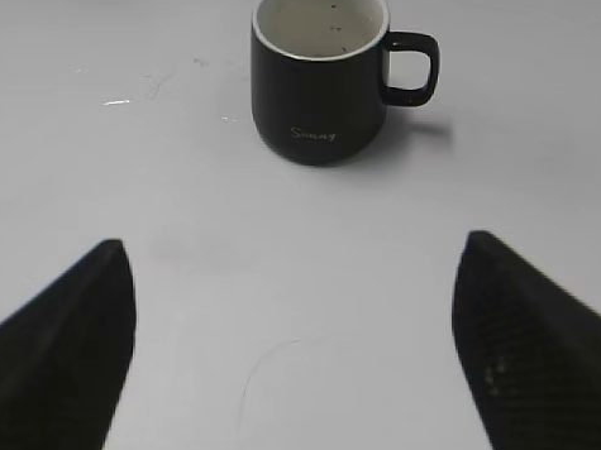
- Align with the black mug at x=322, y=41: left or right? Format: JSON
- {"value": "right"}
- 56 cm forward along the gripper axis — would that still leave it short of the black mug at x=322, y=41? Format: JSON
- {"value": false}
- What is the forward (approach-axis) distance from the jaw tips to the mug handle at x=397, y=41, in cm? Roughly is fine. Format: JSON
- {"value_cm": 25}
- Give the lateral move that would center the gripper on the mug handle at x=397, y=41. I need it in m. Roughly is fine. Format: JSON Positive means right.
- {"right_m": 0.06}
